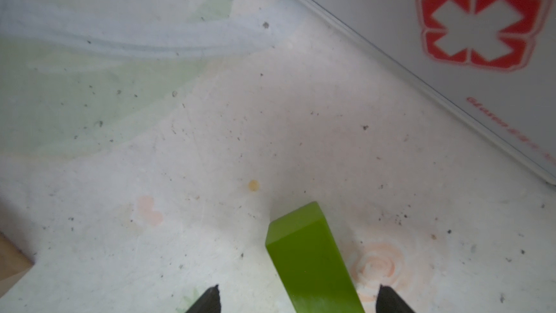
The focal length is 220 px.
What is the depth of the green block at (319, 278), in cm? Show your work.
Real size ~ 3.0 cm
Opposite edges: (288, 294), (345, 267)
Size in pixels = sqrt((345 - 288)**2 + (294 - 267)**2) = 63 px
Depth = focal length * real size / size in pixels = 220 * 3.0 / 63 = 10.5 cm
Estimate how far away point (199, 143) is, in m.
0.117
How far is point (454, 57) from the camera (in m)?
0.085
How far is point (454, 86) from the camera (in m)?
0.099
